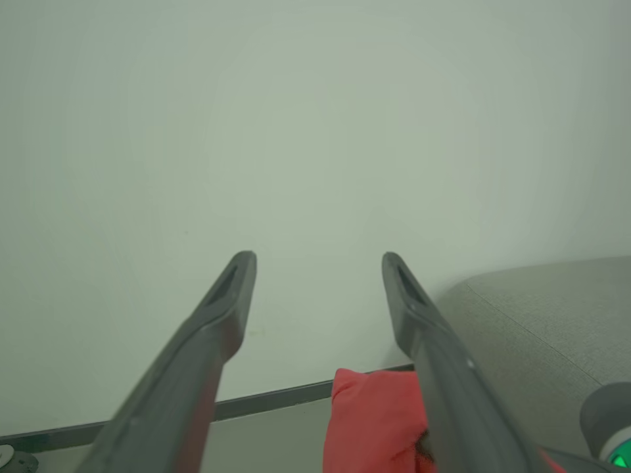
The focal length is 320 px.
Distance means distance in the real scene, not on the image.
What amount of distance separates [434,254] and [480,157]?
21.0 centimetres

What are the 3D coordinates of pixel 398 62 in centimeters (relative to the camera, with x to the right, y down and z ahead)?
(13.0, -26.9, 49.5)

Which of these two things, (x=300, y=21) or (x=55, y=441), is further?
(x=55, y=441)

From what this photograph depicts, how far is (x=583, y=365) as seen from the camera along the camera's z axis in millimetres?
432

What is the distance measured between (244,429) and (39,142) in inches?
24.21

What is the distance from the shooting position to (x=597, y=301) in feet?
1.86

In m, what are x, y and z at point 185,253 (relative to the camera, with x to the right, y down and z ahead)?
(-0.215, 0.029, 0.532)

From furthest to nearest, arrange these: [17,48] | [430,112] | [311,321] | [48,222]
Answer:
[311,321] → [430,112] → [48,222] → [17,48]

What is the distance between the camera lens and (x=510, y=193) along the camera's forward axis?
0.66 m

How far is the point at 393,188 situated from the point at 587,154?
460 millimetres

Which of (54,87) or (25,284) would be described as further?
(25,284)

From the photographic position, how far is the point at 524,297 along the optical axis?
1.899 ft

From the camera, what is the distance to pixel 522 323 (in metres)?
0.53

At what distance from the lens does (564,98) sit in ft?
1.95

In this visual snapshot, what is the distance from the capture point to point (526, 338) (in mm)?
502

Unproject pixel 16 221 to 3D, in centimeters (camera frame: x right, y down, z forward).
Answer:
(-42.7, -2.3, 44.2)

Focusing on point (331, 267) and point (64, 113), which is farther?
point (331, 267)

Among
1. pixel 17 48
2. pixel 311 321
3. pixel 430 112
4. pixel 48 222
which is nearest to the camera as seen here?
pixel 17 48

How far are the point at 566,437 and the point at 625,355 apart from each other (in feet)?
0.49

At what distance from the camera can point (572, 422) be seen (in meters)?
0.41

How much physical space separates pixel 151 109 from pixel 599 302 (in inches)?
32.18

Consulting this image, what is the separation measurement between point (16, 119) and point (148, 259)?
0.821ft

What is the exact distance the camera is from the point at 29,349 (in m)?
0.52
